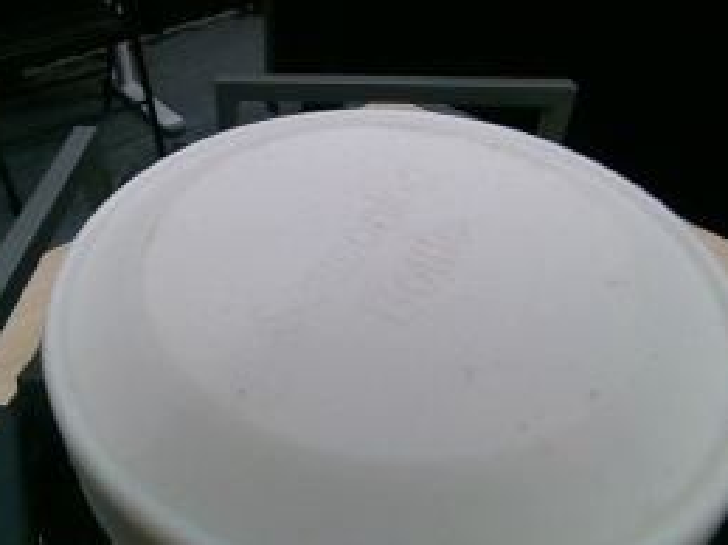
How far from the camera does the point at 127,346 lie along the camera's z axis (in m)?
0.07

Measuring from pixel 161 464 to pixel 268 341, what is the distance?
1.9cm

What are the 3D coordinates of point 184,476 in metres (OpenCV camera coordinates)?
(-0.018, 0.020, 0.058)

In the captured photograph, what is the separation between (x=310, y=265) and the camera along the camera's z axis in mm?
80

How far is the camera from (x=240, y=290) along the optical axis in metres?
0.08

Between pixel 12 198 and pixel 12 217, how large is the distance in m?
0.06

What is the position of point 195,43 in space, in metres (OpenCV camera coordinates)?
(-0.812, -1.102, 2.865)

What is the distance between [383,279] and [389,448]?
24 mm

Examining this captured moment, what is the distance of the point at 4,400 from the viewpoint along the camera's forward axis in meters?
0.36

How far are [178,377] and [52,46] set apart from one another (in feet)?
6.04

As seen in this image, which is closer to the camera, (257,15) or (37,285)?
(37,285)

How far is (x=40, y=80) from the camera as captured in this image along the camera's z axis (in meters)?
2.31

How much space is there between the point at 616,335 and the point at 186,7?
311.5cm

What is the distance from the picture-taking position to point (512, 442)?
0.06 metres

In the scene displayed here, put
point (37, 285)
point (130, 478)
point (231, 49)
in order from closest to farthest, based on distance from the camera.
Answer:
point (130, 478)
point (37, 285)
point (231, 49)

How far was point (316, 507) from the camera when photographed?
0.188 ft

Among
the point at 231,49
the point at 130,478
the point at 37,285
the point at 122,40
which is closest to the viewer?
the point at 130,478

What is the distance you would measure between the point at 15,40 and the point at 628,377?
1.89 m

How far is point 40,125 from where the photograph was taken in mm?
2146

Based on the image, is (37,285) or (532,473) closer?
(532,473)

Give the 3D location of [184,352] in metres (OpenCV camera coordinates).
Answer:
(-0.021, 0.009, 0.068)

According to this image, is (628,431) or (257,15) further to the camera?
(257,15)

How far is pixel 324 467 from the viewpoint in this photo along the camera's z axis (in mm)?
60
